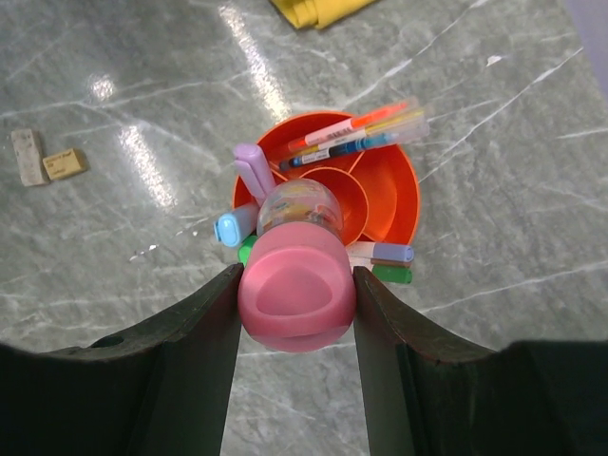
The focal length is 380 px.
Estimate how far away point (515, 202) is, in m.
0.401
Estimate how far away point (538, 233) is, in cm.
40.6
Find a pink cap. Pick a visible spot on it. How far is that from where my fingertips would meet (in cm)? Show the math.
Where the fingertips would meet: pixel (297, 272), depth: about 14.9 cm
Pink cap: pixel (296, 289), depth: about 12.4 cm
Ahead = object depth - fingertip depth = 12.4 - 14.9 = -2.5 cm
Right of the fingertips: about 0.1 cm
Down from the fingertips: about 0.2 cm
Distance = sqrt(ahead^2 + right^2 + down^2) = sqrt((-2.5)^2 + 0.1^2 + 0.2^2) = 2.5 cm
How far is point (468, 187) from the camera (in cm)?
39.7
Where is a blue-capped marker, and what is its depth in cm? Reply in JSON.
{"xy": [235, 225], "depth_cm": 25.1}
